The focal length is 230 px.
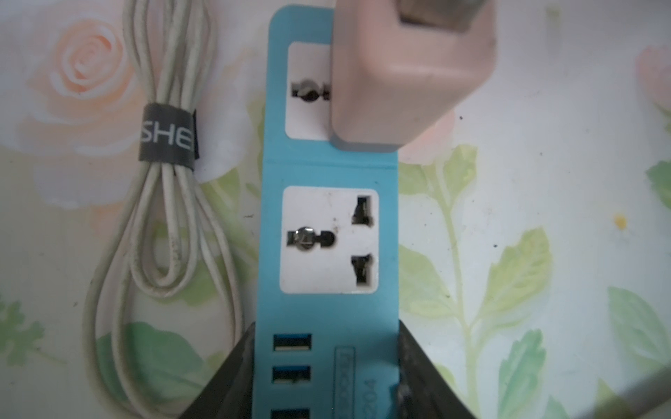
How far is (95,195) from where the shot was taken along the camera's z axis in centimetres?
10.4

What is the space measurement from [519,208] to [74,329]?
214mm

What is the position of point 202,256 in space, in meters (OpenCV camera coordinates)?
(-0.056, 0.022, 0.105)

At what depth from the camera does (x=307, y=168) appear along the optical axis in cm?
8.1

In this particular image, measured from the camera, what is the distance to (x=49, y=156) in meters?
0.103

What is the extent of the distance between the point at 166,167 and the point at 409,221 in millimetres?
111

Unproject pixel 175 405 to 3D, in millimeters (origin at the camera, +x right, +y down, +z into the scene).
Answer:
(-65, 81, 100)

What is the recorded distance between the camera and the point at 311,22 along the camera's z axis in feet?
0.278

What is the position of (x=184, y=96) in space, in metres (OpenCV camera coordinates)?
(-0.063, -0.044, 0.104)

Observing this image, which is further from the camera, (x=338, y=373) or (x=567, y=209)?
(x=567, y=209)

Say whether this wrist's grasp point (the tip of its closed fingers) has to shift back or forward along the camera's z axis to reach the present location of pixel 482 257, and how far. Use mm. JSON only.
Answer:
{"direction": "forward", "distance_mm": 24}

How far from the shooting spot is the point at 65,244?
10.1cm

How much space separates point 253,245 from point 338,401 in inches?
2.56

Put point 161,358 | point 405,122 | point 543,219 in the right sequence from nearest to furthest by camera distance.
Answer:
point 405,122 → point 161,358 → point 543,219

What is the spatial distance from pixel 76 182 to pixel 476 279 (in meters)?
0.191

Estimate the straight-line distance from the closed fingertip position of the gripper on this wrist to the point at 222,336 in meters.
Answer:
0.048

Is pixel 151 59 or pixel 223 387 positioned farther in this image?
pixel 151 59

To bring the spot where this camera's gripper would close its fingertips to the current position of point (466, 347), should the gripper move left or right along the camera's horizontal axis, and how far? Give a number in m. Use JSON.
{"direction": "right", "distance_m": 0.067}

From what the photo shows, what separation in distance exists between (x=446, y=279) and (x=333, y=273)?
0.069m

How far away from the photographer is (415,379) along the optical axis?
70 mm

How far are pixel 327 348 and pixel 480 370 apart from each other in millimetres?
89

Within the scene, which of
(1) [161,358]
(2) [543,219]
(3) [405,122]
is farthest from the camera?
(2) [543,219]

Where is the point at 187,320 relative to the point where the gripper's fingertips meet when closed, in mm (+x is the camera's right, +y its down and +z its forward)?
(-62, -2, 8)

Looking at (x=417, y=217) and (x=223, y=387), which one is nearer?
(x=223, y=387)

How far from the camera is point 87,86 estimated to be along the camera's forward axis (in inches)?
4.21

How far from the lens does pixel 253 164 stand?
11.1 cm

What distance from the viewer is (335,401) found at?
0.251 feet
